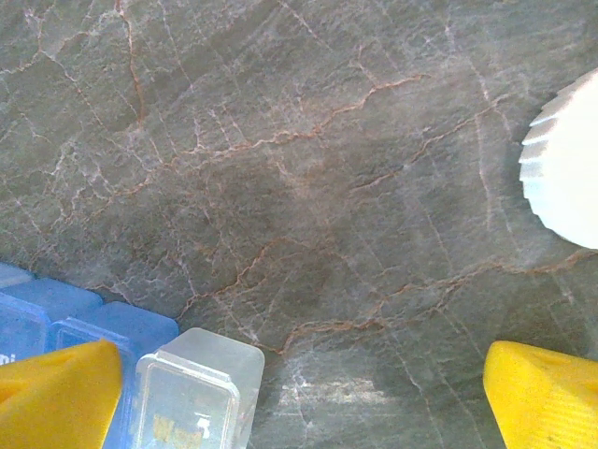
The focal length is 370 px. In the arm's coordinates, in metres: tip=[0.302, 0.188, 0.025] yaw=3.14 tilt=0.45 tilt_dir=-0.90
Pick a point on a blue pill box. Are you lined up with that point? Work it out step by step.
Blue pill box: at (135, 329)
Spot straight below the gripper: (315, 341)
Offset right in the image ≈ -0.047 m
Offset up in the image ≈ 0.004 m
Image right, in the arm's axes = (cos(yaw), sin(yaw)) = (cos(3.14), sin(3.14)) = (-1.000, 0.002)
Image up, in the arm's axes = (-sin(yaw), cos(yaw)) = (-0.002, -1.000)
Move = offset right × image right + offset up × image up = -0.047 × (-1.000, 0.002) + 0.004 × (-0.002, -1.000) = (0.047, -0.004) m
New position = tip + move = (0.302, 0.188) + (0.047, -0.004) = (0.349, 0.184) m
Distance to move = √(0.047² + (-0.004)²) = 0.047 m
Lined up (within 0.02 m)? 0.047 ≥ 0.02, so no
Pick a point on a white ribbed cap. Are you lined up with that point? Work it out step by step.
White ribbed cap: at (559, 156)
Spot straight below the gripper: (315, 341)
Offset right in the image ≈ 0.053 m
Offset up in the image ≈ 0.049 m
Image right, in the arm's axes = (cos(yaw), sin(yaw)) = (cos(3.14), sin(3.14)) = (-1.000, 0.002)
Image up, in the arm's axes = (-sin(yaw), cos(yaw)) = (-0.002, -1.000)
Move = offset right × image right + offset up × image up = 0.053 × (-1.000, 0.002) + 0.049 × (-0.002, -1.000) = (-0.053, -0.049) m
New position = tip + move = (0.302, 0.188) + (-0.053, -0.049) = (0.249, 0.139) m
Distance to move = √((-0.053)² + (-0.049)²) = 0.072 m
Lined up (within 0.02 m)? 0.072 ≥ 0.02, so no
